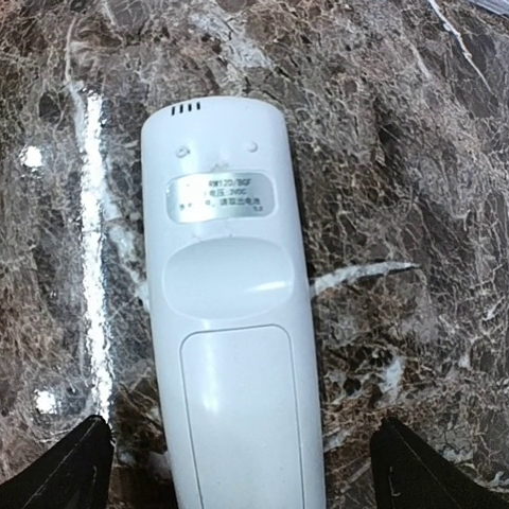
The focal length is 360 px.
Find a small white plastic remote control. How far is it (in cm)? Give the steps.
Location: (232, 329)
Endpoints: (151, 314), (308, 299)
Span in the image = sqrt((308 - 151)**2 + (314 - 299)**2) = 158 px
True span ~ 4.2 cm
Depth = focal length * true span / span in the image = 360 * 4.2 / 158 = 9.6 cm
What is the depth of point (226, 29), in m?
0.12
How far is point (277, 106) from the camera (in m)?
0.12
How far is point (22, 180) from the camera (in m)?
0.11
